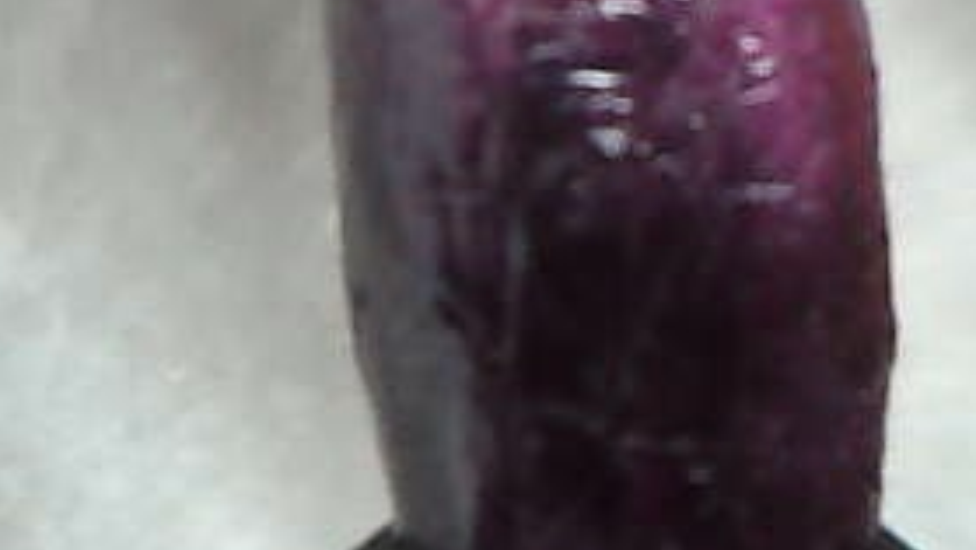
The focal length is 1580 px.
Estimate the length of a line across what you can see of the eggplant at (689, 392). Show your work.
Physical size ≈ 3.5 cm
Edges: (378, 418), (887, 377)
Size in the image = √((887 - 378)² + (418 - 377)²) = 511 px
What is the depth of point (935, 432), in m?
0.282
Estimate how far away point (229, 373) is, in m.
0.264
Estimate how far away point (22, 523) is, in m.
0.258
